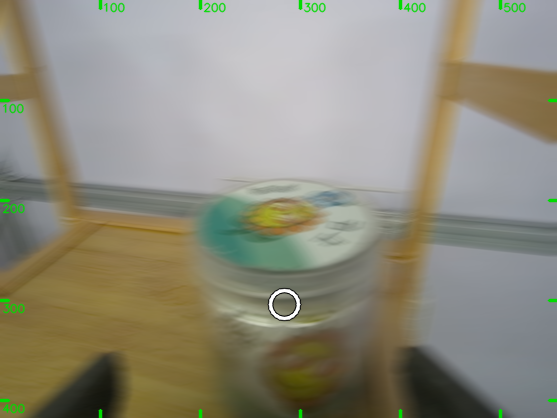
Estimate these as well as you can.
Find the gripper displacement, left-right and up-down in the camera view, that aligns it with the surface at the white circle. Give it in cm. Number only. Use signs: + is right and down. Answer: 0.8, -1.2
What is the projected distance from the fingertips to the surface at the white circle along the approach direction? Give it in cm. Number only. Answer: 1.2
